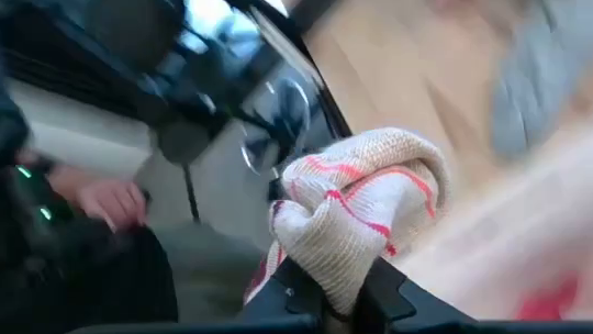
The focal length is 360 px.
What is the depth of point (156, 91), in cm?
65.0
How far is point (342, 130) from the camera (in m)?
0.536
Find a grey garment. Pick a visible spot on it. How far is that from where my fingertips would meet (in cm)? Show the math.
Where the fingertips would meet: at (336, 247), depth ≈ 10.9 cm
Grey garment: at (567, 29), depth ≈ 36.0 cm
Forward = object depth - fingertip depth = 36.0 - 10.9 = 25.1 cm
Right of the fingertips ≈ 26.1 cm
Down from the fingertips ≈ -17.9 cm
Straight-line distance = sqrt(forward^2 + right^2 + down^2) = sqrt(25.1^2 + 26.1^2 + (-17.9)^2) = 40.4 cm
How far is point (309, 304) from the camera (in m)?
0.063
